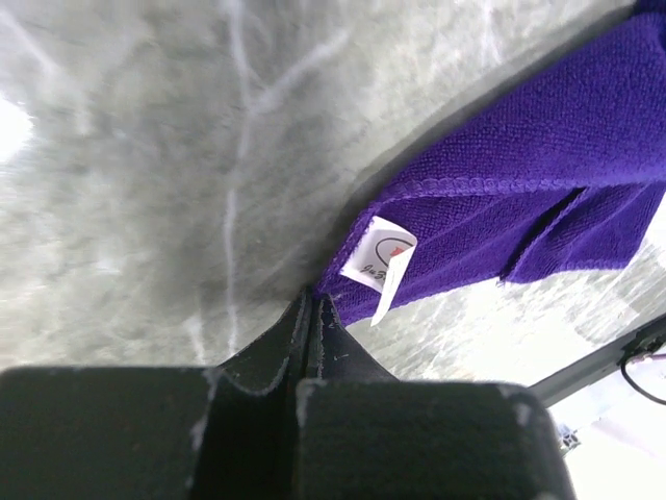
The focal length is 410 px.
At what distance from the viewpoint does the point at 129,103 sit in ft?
0.273

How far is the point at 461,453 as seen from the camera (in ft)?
0.098

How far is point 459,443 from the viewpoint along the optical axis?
0.030m

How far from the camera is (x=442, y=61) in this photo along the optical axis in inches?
4.28

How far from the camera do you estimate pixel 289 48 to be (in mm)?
90

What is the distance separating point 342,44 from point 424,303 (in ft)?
0.429

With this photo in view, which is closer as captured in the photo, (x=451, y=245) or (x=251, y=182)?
(x=251, y=182)

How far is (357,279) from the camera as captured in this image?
0.469 ft

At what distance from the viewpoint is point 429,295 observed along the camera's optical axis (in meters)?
0.177

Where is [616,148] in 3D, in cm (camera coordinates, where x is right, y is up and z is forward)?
(9.1, 3.3, 12.9)

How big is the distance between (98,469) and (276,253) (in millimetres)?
102

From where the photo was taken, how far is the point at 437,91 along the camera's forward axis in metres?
0.114

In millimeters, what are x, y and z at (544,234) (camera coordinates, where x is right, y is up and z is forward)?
(92, 8, 174)

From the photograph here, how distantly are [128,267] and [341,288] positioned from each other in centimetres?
7.2

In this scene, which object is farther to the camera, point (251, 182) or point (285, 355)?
point (251, 182)

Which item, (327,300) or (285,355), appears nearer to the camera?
(285,355)

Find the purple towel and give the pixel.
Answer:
(520, 198)

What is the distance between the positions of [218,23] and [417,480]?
0.281 feet
